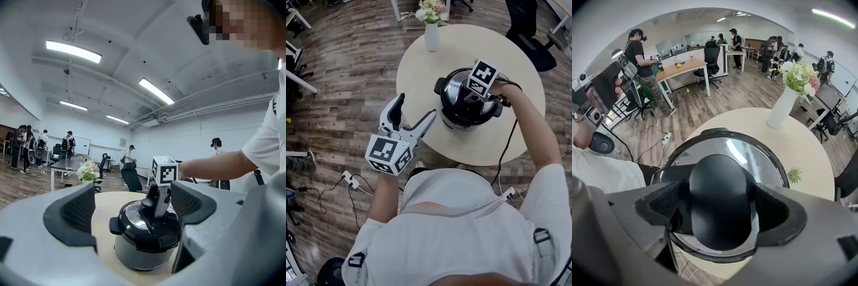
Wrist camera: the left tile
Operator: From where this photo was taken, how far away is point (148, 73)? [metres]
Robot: about 2.259 metres
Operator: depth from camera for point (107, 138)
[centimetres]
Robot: about 494.9 centimetres
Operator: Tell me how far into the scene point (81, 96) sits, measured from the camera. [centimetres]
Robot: about 297.6 centimetres
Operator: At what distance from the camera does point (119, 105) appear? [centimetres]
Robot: about 387.1 centimetres
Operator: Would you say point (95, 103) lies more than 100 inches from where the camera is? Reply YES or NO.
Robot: YES
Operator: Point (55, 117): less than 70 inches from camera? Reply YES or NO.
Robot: NO
